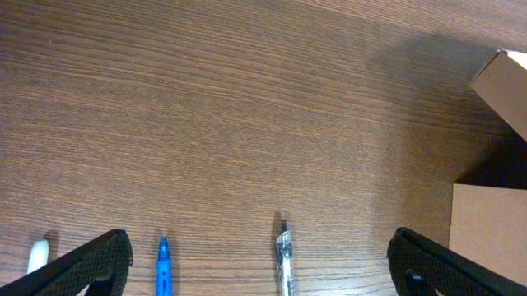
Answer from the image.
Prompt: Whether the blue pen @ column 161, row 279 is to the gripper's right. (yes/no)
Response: No

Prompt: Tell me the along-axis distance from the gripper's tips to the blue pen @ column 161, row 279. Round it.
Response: The blue pen @ column 161, row 279 is 7 centimeters ahead.

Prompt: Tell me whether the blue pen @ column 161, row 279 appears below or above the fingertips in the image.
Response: In the image, the blue pen @ column 161, row 279 is below the fingertips.

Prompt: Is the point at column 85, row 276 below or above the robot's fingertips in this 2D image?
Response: The point at column 85, row 276 appears below the robot's fingertips in the 2D image.

